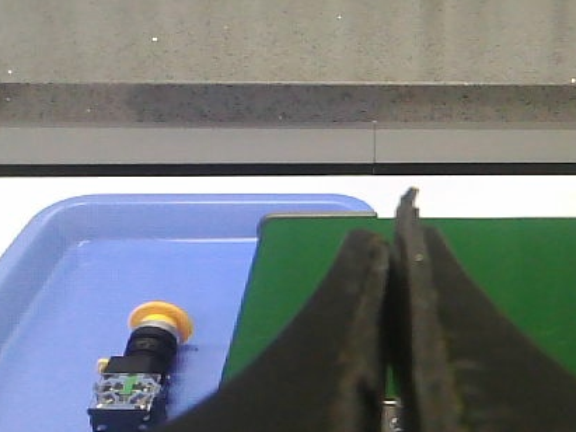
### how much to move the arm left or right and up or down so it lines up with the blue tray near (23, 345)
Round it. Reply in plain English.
23 centimetres left and 22 centimetres down.

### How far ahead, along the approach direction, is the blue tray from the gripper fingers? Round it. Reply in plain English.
Around 27 centimetres to go.

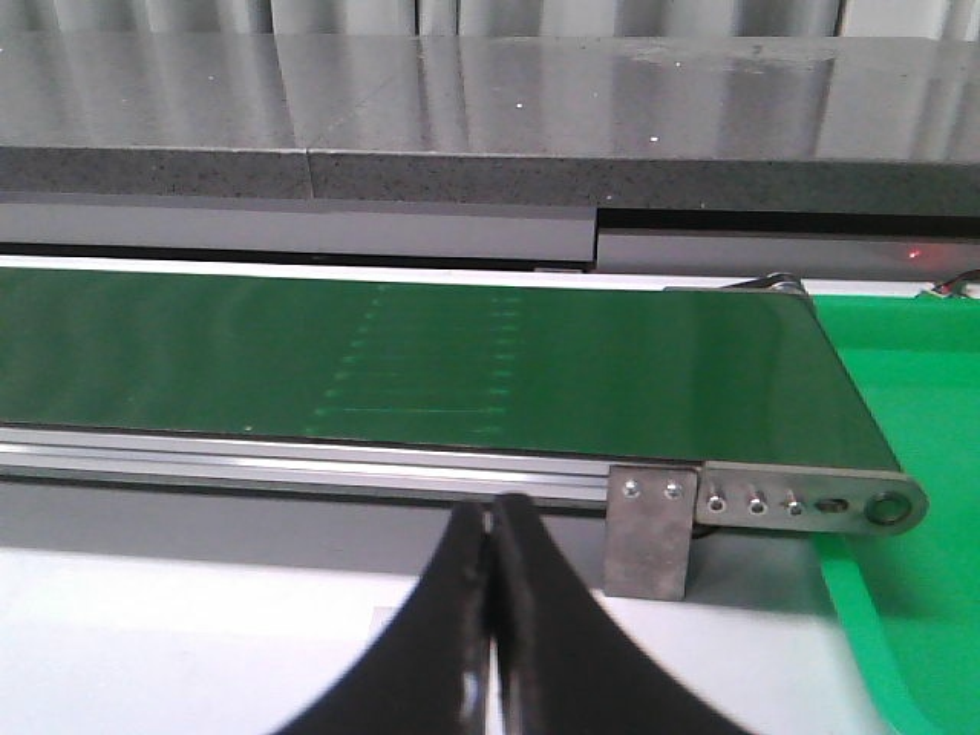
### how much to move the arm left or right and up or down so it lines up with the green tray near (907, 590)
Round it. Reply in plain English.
17 centimetres right and 13 centimetres down.

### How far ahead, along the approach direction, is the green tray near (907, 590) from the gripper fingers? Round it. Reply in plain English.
Around 16 centimetres to go.

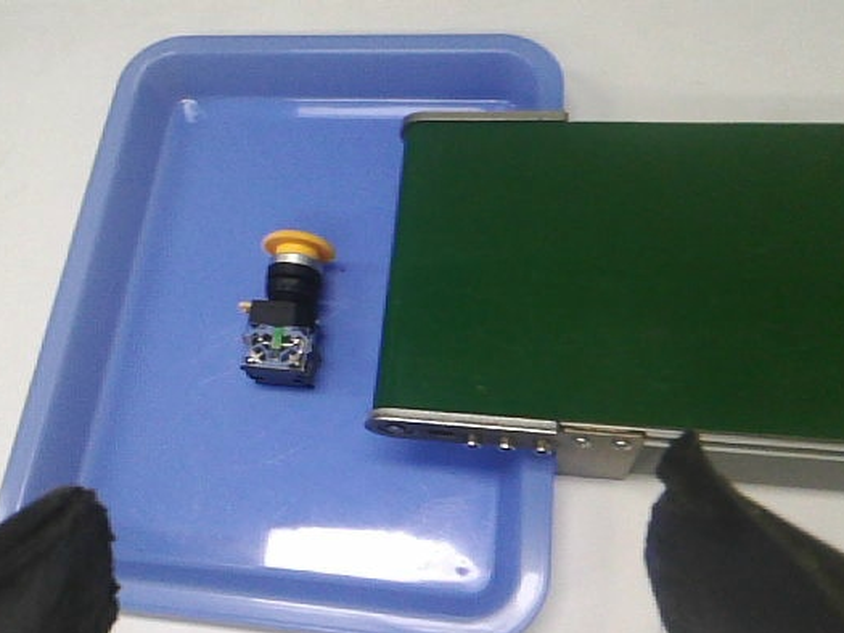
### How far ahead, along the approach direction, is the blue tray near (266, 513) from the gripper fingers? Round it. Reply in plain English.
Around 24 centimetres to go.

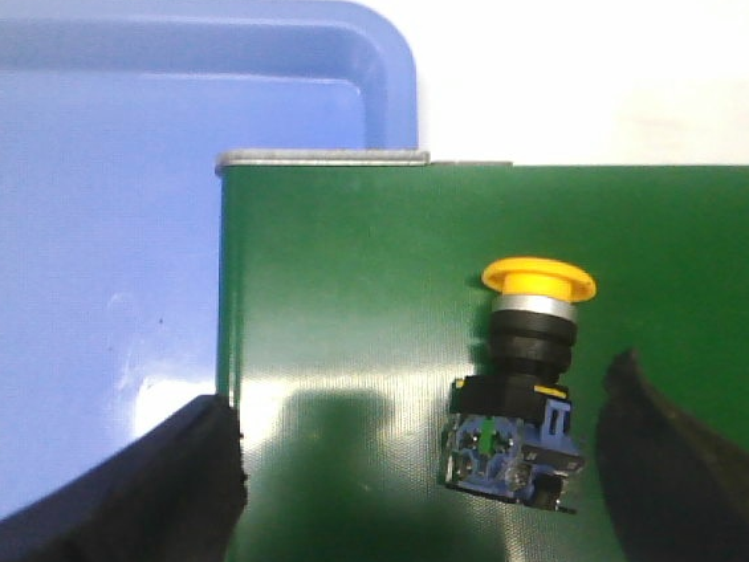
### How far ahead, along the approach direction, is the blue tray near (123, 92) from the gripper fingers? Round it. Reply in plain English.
Around 21 centimetres to go.

